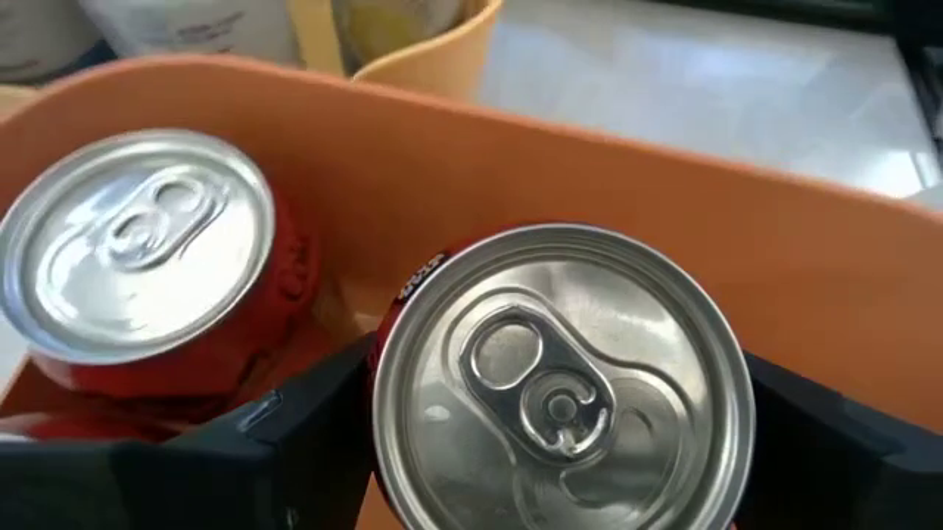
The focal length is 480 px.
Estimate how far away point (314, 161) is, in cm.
15.4
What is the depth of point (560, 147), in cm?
14.0
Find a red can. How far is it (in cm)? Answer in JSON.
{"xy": [158, 273], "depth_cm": 10.4}
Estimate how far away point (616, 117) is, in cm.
30.4
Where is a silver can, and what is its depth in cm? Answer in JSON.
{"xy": [565, 392], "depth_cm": 7.4}
